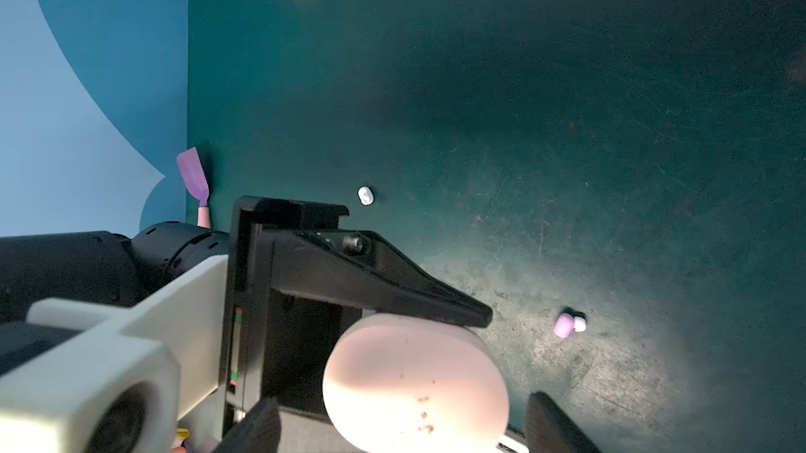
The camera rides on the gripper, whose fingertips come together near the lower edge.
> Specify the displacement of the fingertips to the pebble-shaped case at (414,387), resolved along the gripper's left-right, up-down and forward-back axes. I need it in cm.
0.8 to the right; 0.1 up; 0.6 forward
